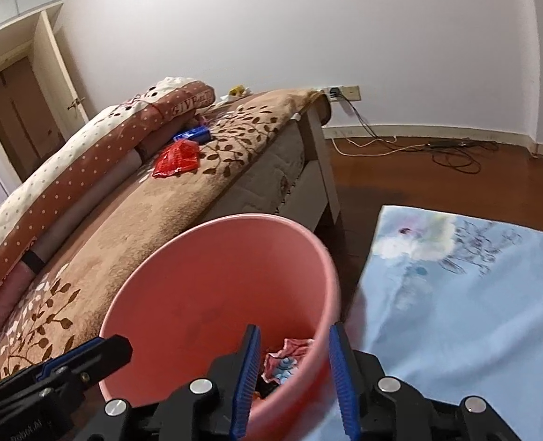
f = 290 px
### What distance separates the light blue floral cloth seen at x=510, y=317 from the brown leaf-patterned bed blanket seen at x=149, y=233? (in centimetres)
Taking depth into account, the light blue floral cloth seen at x=510, y=317 and the brown leaf-patterned bed blanket seen at x=149, y=233 are 44.4 cm apart.

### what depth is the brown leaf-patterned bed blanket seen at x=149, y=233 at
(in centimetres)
In this image, the depth of the brown leaf-patterned bed blanket seen at x=149, y=233 is roughly 40.5 cm.

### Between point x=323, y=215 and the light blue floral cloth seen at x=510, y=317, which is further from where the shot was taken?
For the light blue floral cloth seen at x=510, y=317 versus point x=323, y=215, the deeper object is point x=323, y=215.

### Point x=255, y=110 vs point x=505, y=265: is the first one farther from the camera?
Yes

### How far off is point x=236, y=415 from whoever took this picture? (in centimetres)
Relative to the camera, point x=236, y=415 sits at a depth of 6.5 cm.

